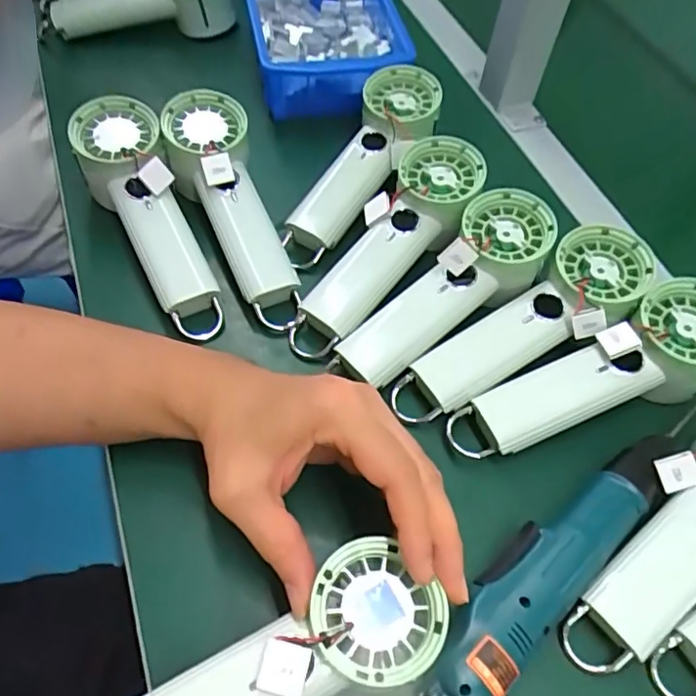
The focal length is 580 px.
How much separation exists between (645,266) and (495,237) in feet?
0.32

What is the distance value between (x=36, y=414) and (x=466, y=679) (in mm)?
264

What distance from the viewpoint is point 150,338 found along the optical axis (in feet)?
1.13

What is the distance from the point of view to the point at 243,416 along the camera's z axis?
11.27 inches

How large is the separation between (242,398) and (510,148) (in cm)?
41.7

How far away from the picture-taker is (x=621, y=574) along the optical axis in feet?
1.02

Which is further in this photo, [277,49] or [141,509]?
[277,49]

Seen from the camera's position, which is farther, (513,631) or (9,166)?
(9,166)

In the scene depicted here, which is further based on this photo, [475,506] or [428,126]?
[428,126]

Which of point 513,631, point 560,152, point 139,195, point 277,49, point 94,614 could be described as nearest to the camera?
point 513,631

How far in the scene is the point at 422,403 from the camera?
387 mm

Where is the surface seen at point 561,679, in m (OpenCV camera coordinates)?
(0.112, 0.174, 0.303)

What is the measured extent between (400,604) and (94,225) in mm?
361

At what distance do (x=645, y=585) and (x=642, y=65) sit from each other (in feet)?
1.90

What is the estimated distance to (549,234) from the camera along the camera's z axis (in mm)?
395

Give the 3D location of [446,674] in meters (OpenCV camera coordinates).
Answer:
(0.047, 0.156, 0.275)

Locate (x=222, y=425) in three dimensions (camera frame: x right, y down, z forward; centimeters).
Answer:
(-6.3, 3.9, 28.8)

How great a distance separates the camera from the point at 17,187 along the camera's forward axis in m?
0.67

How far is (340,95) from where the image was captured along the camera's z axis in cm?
51.7

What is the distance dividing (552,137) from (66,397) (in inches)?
19.43

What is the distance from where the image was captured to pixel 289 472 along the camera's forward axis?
28.0cm

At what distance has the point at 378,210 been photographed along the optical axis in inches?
16.59

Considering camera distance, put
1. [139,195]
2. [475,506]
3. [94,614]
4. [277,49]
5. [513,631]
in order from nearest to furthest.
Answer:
[513,631], [475,506], [139,195], [94,614], [277,49]
